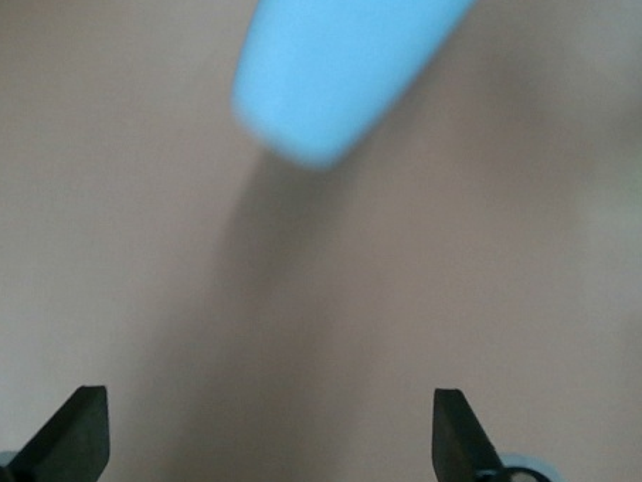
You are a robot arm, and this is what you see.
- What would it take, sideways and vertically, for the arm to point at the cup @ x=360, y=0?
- Approximately 31 mm to the right and 133 mm up.
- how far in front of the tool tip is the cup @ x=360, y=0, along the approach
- Approx. 68 mm.
